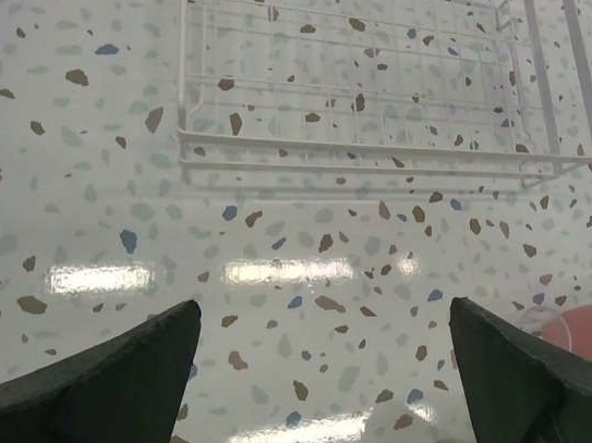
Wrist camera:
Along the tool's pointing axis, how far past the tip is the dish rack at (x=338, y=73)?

36.5 cm

